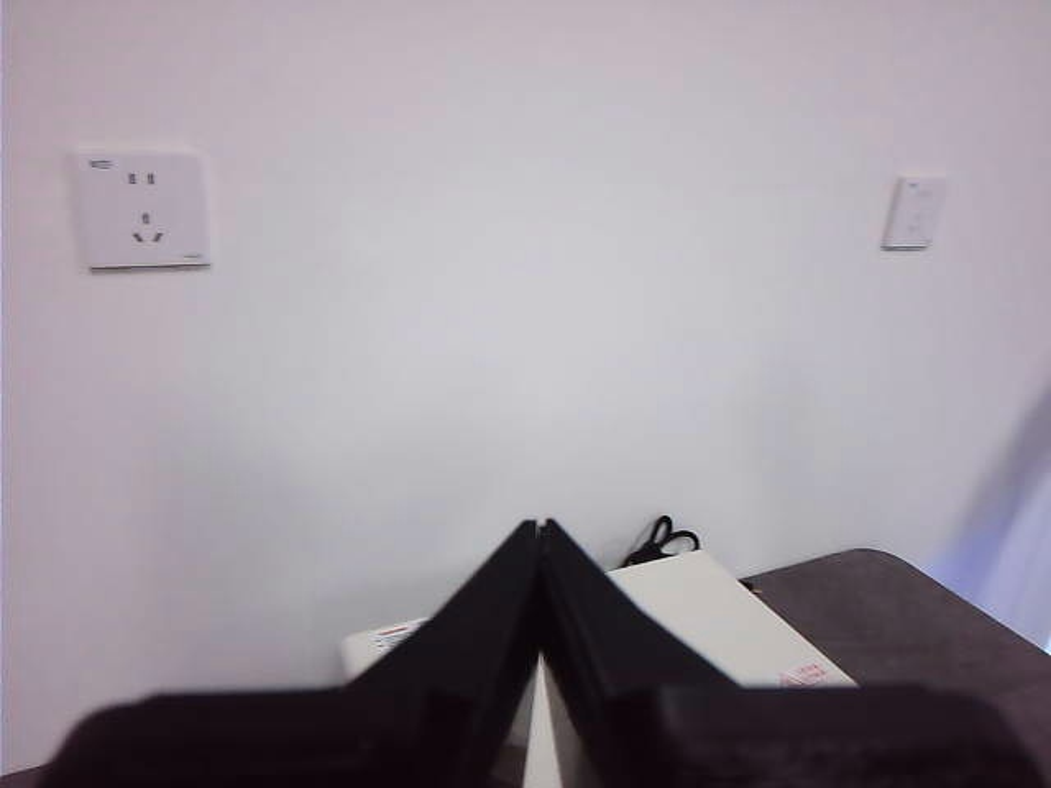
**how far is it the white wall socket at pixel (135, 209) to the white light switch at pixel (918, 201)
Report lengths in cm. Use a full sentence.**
The Euclidean distance from the white wall socket at pixel (135, 209) to the white light switch at pixel (918, 201) measures 88.5 centimeters.

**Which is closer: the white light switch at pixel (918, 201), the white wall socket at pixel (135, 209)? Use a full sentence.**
Between the white wall socket at pixel (135, 209) and the white light switch at pixel (918, 201), the nearer to the camera turns out to be the white wall socket.

